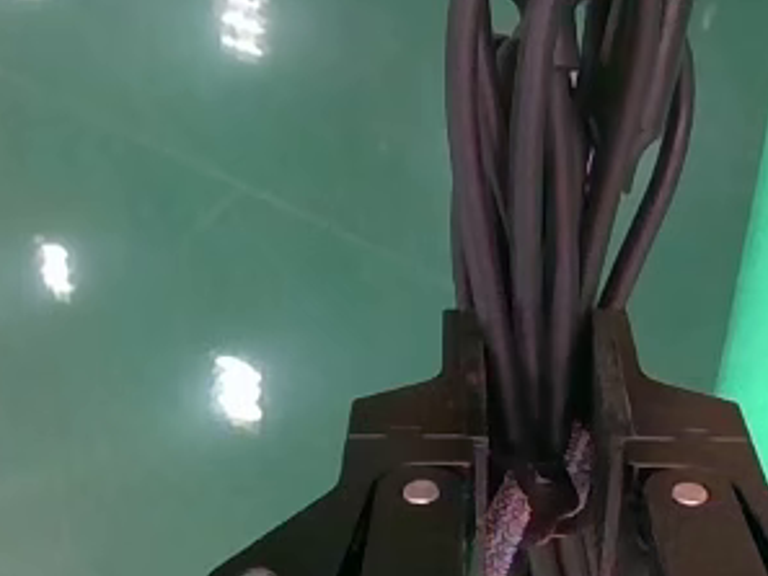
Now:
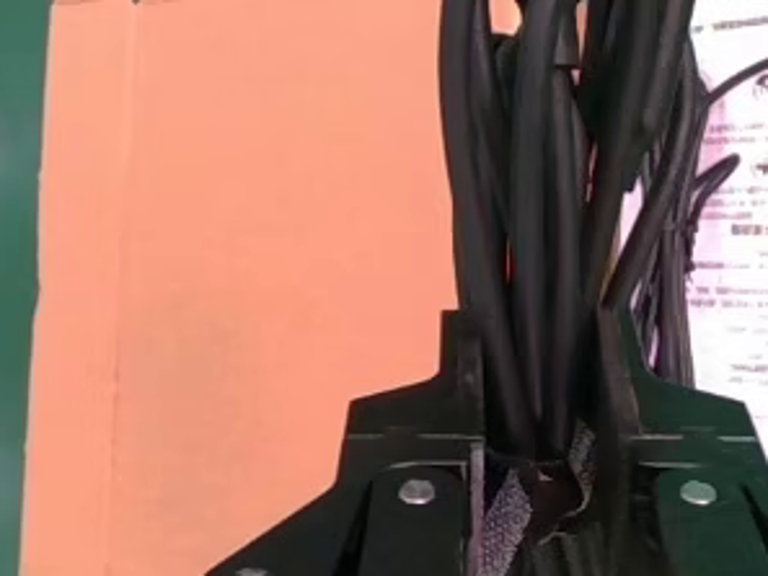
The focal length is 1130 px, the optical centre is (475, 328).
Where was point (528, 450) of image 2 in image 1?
moved
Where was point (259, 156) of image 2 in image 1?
out of view
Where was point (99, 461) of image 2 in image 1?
out of view
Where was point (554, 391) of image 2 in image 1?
moved
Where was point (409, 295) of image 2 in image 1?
out of view
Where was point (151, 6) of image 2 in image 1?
out of view
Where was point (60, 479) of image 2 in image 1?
out of view
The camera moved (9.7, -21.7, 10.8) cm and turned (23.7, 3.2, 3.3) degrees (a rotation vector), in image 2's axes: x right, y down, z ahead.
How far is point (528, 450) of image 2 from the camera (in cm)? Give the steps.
Same point in image 1: it moved, so can't triangulate
Estimated depth ≈ 15.7 cm
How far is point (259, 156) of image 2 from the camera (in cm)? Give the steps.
Same point in image 1: out of view, so can't triangulate
Estimated depth ≈ 40.1 cm
